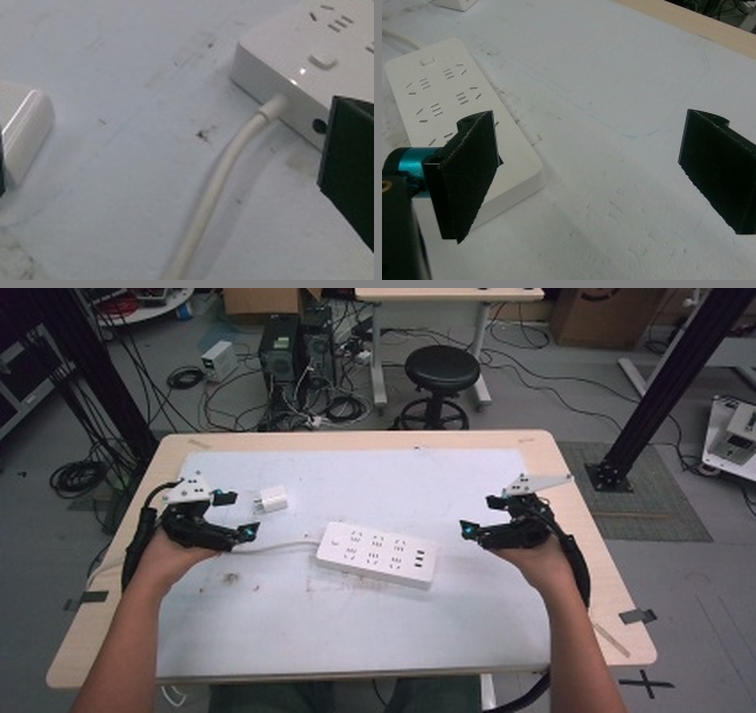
Question: The point at (225, 206) is it farther from camera than the point at (146, 52)?
Answer: no

Question: The point at (79, 271) is it farther from camera than the point at (54, 71)?
Answer: no

Question: Say the depth of the point at (229, 231). (in cm) A rough figure will do.
Answer: 21 centimetres

Question: Depth reading at the point at (371, 83), in cm? A rough figure will do.
Answer: 23 centimetres

Question: How far off is the point at (68, 152) from whoever took this picture, in cm? A rough figure will do.
Answer: 23 centimetres

